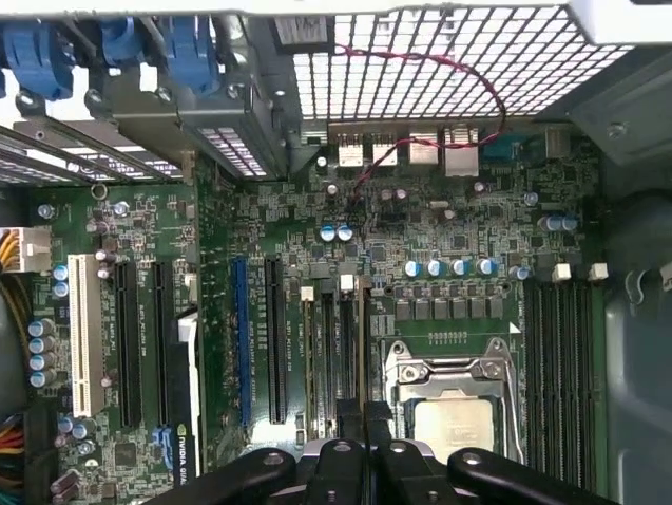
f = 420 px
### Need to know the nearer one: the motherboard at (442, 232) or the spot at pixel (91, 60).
spot at pixel (91, 60)

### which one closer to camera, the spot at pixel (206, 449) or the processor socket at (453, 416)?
spot at pixel (206, 449)

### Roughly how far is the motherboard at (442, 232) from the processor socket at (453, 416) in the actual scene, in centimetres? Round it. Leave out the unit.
10

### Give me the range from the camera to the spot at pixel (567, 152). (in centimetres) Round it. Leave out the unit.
21

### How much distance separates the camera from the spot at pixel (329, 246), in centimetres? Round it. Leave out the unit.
23

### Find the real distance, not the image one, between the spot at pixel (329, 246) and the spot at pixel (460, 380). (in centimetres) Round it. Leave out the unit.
10

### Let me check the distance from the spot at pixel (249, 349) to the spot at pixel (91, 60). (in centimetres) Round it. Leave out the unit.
16

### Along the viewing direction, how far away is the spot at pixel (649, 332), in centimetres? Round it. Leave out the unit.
21

